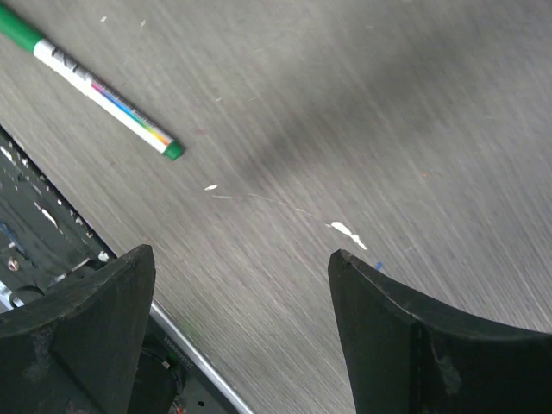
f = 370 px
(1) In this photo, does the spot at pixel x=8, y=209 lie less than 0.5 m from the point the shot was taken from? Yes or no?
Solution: Yes.
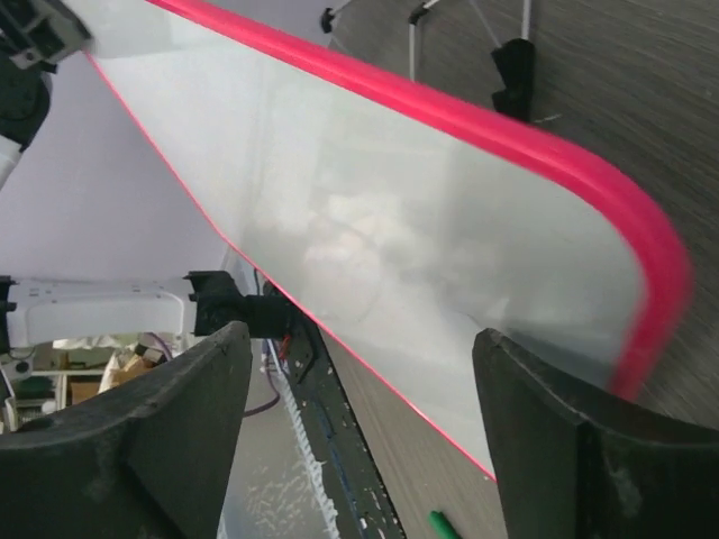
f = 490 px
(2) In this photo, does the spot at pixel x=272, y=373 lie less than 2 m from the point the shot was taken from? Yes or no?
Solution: Yes.
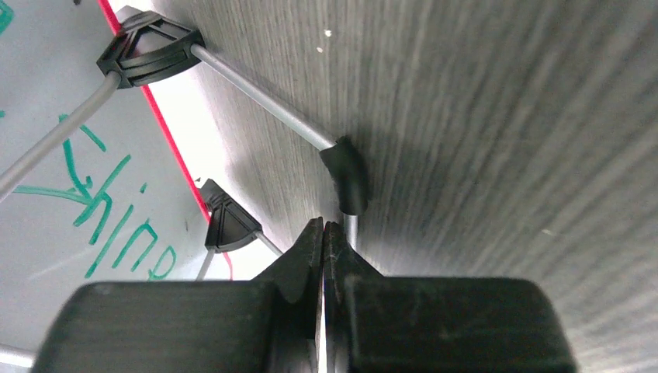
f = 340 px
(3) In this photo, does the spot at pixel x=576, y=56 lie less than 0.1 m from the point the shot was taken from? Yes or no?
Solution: Yes.
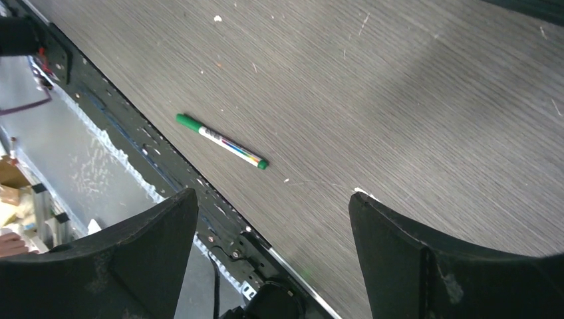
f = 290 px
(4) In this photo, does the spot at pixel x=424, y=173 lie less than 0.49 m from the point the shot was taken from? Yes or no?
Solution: Yes.
